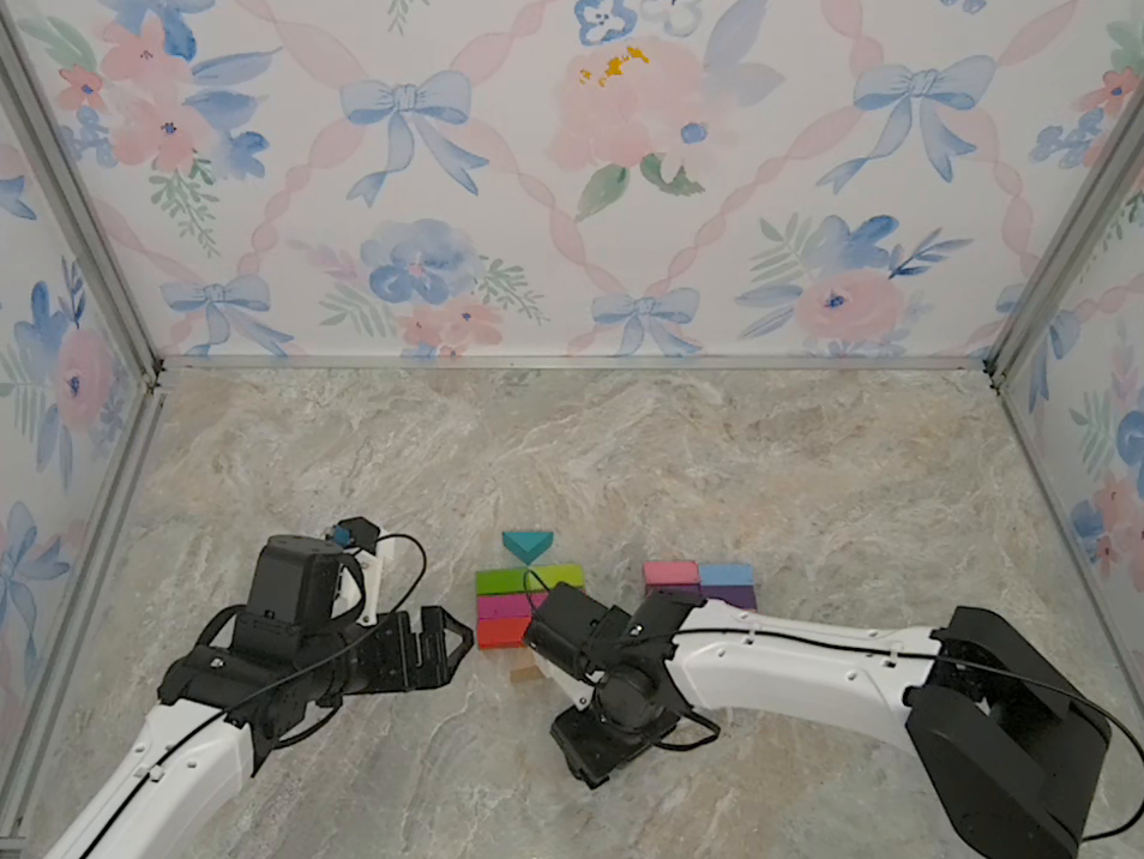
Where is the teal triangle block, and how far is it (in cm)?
(525, 546), 102.3 cm
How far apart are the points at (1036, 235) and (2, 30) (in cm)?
118.4
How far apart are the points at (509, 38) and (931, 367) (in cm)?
72.6
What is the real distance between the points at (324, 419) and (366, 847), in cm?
54.6
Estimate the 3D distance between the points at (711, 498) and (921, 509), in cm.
25.4
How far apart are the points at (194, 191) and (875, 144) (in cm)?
79.6
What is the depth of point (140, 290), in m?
1.178
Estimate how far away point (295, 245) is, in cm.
112.4
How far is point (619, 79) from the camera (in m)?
0.958
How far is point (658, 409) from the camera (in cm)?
118.7
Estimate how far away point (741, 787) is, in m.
0.876
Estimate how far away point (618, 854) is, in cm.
83.7
